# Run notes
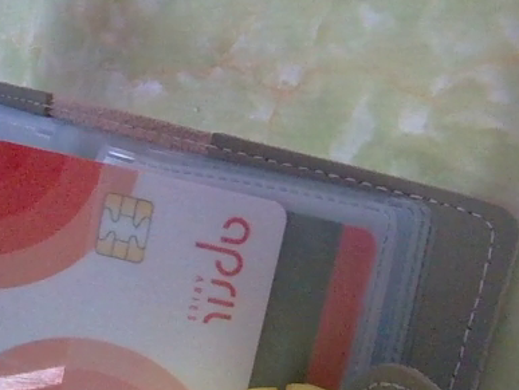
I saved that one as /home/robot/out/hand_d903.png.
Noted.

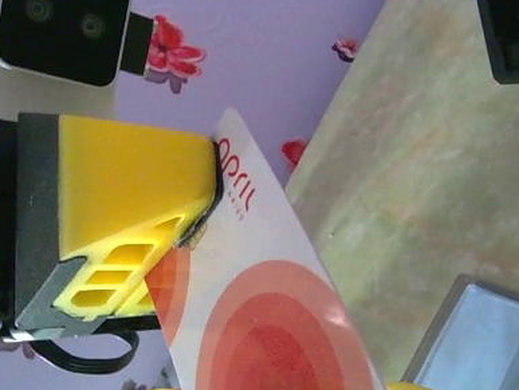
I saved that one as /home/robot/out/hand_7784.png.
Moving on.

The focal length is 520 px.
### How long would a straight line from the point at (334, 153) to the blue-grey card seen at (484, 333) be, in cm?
34.6 centimeters

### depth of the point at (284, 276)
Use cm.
9.4 centimeters

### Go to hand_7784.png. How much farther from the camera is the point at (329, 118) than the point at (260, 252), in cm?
57.5 centimeters

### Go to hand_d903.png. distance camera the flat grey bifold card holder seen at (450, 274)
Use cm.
8.7 centimeters

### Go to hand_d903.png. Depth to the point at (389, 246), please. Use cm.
8.8 centimeters

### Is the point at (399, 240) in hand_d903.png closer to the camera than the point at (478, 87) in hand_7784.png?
yes

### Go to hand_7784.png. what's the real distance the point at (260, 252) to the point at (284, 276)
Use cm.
0.9 centimeters

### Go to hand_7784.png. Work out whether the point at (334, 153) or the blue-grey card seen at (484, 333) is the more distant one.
the point at (334, 153)

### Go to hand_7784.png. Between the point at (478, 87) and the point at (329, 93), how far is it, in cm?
38.0 centimeters

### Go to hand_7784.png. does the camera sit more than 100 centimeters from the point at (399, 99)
no

